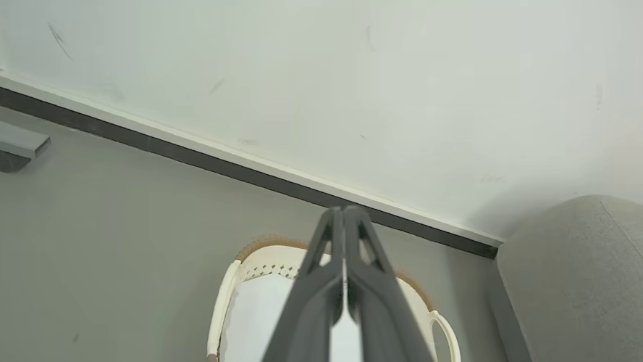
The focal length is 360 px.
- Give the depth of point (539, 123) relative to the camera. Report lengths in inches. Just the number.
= 25.1
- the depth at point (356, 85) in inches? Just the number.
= 24.2
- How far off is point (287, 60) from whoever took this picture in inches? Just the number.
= 23.4
